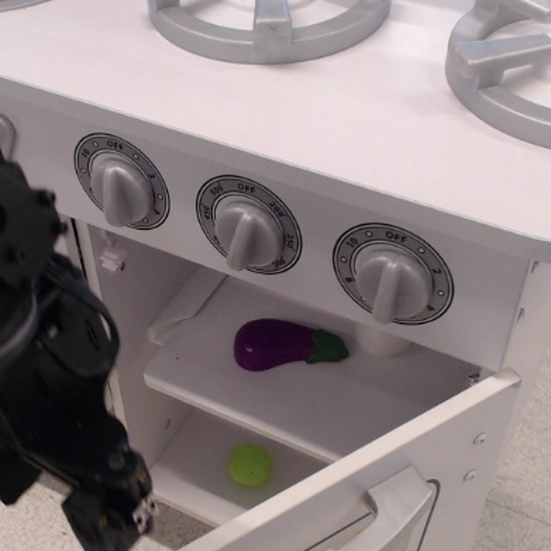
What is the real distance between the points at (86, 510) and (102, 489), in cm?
0.8
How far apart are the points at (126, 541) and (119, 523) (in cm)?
2.8
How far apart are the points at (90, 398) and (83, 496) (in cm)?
3.3
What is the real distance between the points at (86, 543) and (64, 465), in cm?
4.1
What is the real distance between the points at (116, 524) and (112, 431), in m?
0.035
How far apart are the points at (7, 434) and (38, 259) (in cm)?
6.4
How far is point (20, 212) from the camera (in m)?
0.238
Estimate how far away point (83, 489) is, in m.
0.281
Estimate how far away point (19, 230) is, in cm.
23.8
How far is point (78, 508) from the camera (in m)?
0.278
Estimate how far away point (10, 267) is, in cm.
23.6
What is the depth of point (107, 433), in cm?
27.8
